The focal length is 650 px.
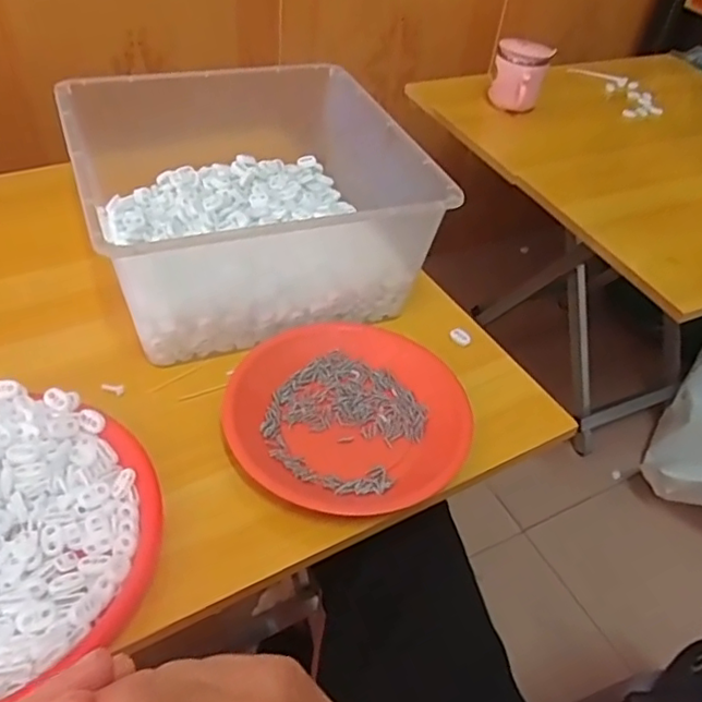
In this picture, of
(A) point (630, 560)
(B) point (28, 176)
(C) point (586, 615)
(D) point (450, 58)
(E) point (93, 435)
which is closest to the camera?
(E) point (93, 435)

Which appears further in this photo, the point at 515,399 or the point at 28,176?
the point at 28,176

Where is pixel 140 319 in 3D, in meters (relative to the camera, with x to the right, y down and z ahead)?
(-0.172, -0.025, 0.534)

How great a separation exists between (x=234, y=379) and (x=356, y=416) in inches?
4.14

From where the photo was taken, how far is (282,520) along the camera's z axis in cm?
48.7

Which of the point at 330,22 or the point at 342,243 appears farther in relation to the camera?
the point at 330,22

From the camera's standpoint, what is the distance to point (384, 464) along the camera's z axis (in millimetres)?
514

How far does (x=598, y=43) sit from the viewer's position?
126.6 centimetres

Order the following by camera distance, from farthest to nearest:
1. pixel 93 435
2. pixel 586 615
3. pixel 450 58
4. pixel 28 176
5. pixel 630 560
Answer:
pixel 450 58 → pixel 630 560 → pixel 586 615 → pixel 28 176 → pixel 93 435

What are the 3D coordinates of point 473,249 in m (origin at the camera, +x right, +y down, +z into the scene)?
(0.227, -0.189, 1.210)

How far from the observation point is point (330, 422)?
21.20 inches

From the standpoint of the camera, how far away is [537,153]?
112.9 centimetres

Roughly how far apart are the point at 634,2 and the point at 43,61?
1.035 meters

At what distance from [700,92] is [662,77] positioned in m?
0.075

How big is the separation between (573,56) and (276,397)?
3.568ft

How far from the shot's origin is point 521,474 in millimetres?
1096

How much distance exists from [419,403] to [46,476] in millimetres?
293

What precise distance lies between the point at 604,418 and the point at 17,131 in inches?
40.91

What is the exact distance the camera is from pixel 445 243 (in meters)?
1.243

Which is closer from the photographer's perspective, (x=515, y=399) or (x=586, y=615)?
(x=515, y=399)

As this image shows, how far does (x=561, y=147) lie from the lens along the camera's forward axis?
3.619 feet

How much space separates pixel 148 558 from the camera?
42.7cm

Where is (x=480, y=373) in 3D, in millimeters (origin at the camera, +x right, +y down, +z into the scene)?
(123, 21, 624)
